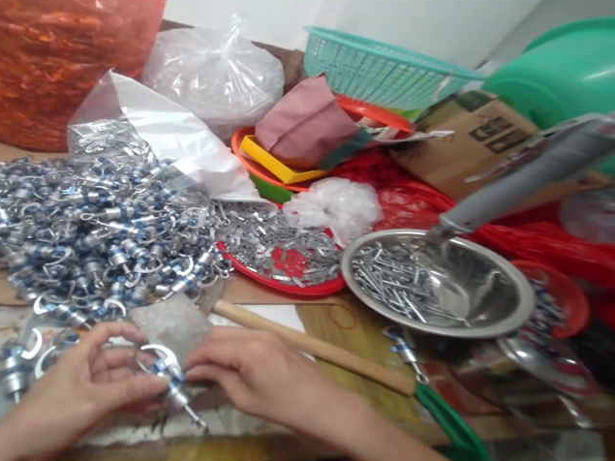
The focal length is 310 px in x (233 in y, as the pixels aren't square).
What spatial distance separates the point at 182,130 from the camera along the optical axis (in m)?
0.459

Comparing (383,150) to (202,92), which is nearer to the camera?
(202,92)

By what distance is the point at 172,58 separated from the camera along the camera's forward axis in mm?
434

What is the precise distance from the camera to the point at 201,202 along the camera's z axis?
45.1cm

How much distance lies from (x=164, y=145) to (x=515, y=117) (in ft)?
1.705

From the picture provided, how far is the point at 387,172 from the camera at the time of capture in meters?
0.643

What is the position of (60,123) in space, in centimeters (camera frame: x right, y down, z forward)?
(-41.5, -24.2, 40.9)

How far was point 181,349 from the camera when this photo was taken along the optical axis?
0.924ft

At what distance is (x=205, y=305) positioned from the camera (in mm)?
361

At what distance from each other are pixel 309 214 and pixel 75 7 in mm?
525

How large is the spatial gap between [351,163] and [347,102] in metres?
0.147

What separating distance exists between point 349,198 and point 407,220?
10.6cm

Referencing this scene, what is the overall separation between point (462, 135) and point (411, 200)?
0.157 metres

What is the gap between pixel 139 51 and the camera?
0.395m

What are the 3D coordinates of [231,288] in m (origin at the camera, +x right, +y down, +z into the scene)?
(-0.102, 0.102, 0.414)

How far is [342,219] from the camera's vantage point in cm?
55.7

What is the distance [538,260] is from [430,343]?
0.261 metres

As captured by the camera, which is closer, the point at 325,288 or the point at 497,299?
the point at 325,288

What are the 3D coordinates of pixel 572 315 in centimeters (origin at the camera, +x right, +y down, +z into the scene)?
(36.3, 15.5, 61.6)

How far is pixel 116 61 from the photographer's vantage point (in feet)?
1.195

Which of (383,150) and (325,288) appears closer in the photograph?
(325,288)
